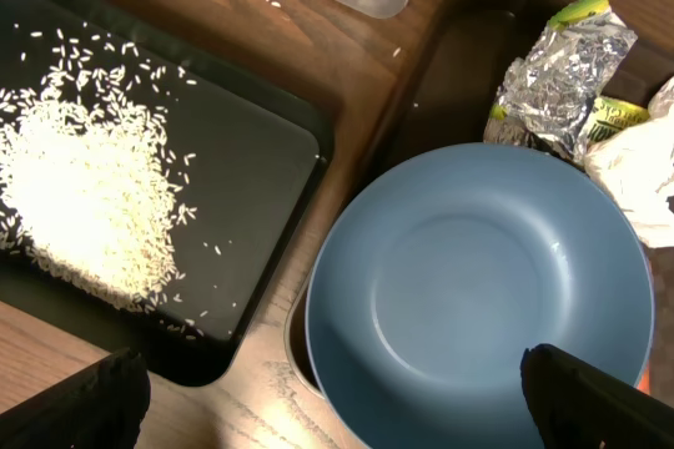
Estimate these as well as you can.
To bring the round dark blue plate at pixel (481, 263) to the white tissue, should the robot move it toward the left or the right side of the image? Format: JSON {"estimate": "right"}
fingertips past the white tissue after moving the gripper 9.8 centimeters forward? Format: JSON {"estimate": false}
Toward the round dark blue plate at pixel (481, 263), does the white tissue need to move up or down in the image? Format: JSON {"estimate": "down"}
